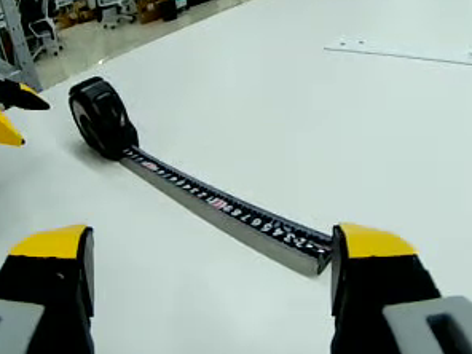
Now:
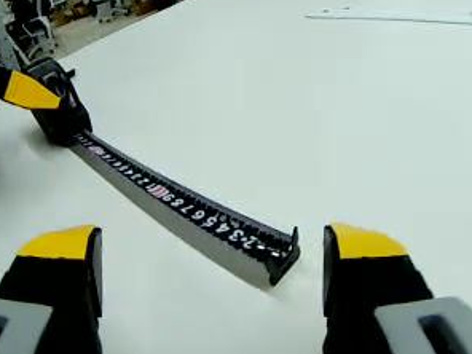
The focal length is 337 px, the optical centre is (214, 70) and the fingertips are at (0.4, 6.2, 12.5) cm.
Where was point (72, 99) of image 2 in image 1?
[123, 118]
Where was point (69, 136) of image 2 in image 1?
[118, 151]
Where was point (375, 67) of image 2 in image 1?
[387, 102]
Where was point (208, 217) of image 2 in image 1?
[264, 224]
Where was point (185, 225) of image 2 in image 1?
[246, 231]
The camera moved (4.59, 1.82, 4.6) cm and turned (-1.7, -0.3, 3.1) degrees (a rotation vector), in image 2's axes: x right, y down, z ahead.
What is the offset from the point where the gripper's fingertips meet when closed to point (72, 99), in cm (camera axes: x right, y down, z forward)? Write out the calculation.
Same point in image 1: (123, 118)
Lens distortion: too large to triangulate
Depth ≈ 32.0 cm
Right of the camera ≈ -14.4 cm
Down from the camera ≈ 3.0 cm
Offset = (right, down, depth) - fingertips = (-14.4, 3.0, 32.0) - (0.4, 6.2, 12.5) = (-14.8, -3.2, 19.5) cm
Between the fingers? no
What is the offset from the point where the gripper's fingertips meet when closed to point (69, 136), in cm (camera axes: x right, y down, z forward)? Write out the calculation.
Same point in image 1: (118, 151)
Lens distortion: too large to triangulate
Depth ≈ 31.1 cm
Right of the camera ≈ -14.5 cm
Down from the camera ≈ 6.6 cm
Offset = (right, down, depth) - fingertips = (-14.5, 6.6, 31.1) - (0.4, 6.2, 12.5) = (-14.9, 0.4, 18.6) cm
Between the fingers? no
